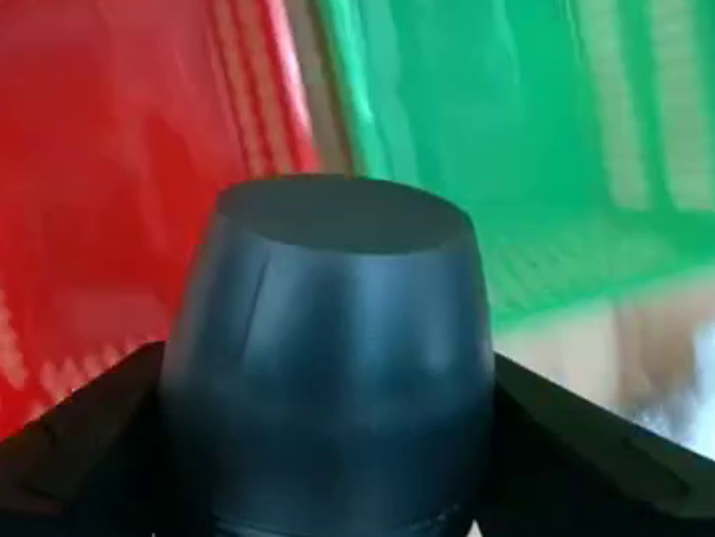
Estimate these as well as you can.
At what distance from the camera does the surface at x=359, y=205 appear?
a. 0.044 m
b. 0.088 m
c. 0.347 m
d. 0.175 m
b
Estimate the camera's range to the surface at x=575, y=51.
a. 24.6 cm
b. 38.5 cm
a
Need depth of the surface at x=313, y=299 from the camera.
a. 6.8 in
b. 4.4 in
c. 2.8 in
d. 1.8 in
c
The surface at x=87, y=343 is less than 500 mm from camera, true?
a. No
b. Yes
b
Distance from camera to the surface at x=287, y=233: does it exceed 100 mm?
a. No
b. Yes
a
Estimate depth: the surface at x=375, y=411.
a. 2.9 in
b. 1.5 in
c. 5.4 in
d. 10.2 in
a
